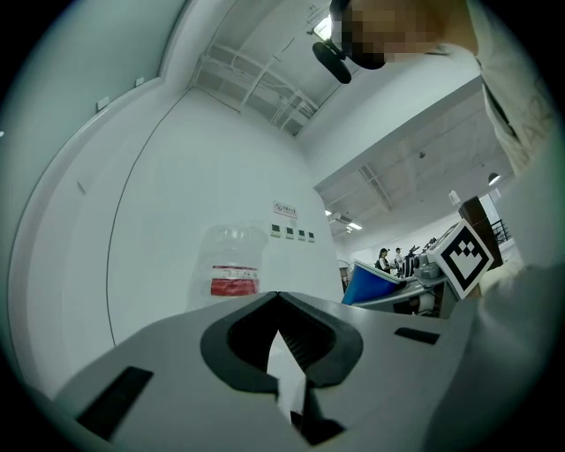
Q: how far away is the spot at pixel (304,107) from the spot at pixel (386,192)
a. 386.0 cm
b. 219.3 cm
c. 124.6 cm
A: a.
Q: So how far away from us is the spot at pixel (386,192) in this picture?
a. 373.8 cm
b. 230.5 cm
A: a.
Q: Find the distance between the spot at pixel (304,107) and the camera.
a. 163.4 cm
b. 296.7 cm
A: a.
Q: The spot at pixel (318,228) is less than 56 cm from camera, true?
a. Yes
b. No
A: b.
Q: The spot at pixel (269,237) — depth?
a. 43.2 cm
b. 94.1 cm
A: b.
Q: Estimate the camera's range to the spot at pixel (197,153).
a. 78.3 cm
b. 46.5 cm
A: a.
